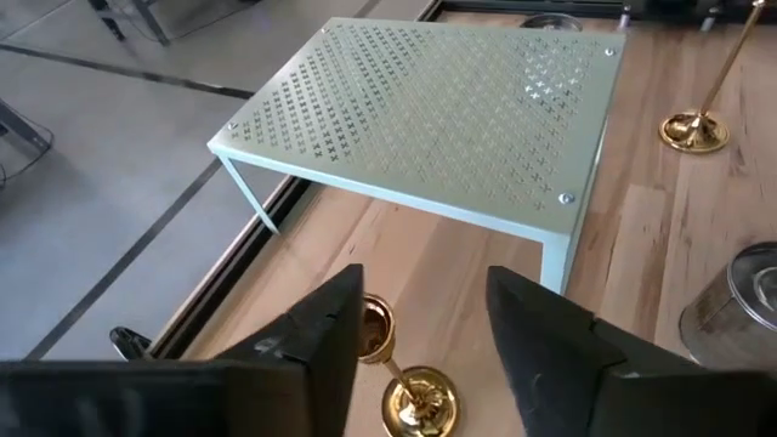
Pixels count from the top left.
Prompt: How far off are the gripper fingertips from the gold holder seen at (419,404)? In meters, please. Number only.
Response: 0.257

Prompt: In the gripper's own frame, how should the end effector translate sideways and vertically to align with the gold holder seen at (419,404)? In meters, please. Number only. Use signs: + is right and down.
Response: (0.013, 0.201)

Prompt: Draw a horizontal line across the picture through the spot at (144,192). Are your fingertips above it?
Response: no

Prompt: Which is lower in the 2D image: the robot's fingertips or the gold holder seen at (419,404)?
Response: the gold holder seen at (419,404)

